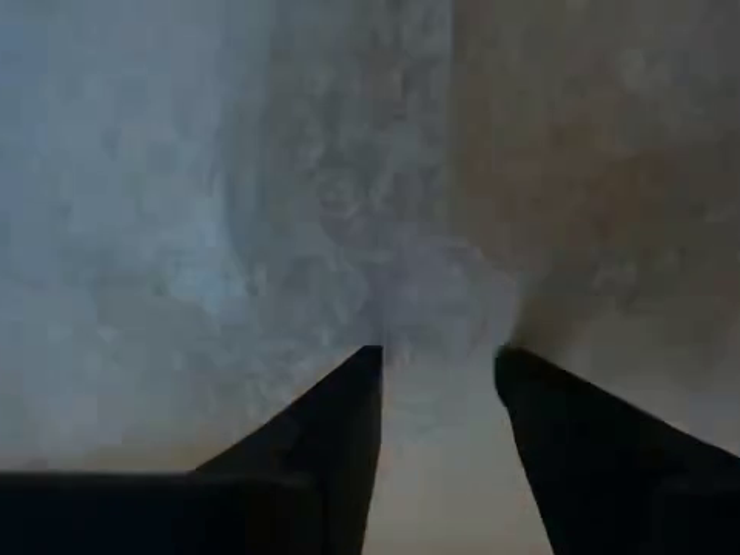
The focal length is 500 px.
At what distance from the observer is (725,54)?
73mm

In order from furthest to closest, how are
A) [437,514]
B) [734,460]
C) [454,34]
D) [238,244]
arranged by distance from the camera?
[437,514] > [238,244] > [454,34] > [734,460]

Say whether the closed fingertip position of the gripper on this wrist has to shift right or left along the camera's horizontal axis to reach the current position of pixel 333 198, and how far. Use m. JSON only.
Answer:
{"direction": "left", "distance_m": 0.023}

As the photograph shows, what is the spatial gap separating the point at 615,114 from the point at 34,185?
0.365 feet

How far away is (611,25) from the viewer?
0.074 m

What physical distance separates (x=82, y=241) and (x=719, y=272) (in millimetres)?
125

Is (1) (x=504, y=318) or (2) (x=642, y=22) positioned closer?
(2) (x=642, y=22)

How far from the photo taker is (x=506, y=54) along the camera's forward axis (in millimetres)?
79

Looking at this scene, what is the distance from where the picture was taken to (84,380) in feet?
0.414

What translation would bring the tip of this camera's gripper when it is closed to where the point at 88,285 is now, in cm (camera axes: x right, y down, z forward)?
(-7.8, -1.8, 0.3)

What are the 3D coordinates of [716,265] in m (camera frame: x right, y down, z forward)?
(0.062, -0.002, 0.085)

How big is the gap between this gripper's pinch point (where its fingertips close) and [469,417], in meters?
0.013

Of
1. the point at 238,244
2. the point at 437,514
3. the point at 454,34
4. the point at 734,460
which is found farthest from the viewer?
the point at 437,514

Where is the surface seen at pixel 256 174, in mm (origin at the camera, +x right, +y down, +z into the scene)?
(-21, -19, 96)

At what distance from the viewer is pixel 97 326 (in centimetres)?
11.7

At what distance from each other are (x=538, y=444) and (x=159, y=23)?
3.87 inches

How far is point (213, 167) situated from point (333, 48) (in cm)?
3.2

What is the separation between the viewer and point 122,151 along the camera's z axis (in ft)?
0.321

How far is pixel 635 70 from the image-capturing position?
0.076 meters

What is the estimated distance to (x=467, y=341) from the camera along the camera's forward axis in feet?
0.340

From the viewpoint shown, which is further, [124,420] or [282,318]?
[124,420]

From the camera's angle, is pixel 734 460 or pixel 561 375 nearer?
pixel 734 460

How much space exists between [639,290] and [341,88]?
66 millimetres

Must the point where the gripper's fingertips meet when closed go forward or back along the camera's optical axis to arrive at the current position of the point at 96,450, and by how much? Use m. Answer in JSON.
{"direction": "forward", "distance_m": 0.031}

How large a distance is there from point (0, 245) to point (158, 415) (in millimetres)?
52

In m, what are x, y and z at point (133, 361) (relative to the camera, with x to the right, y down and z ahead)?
(-0.055, 0.020, 0.120)

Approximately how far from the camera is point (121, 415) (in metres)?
0.129
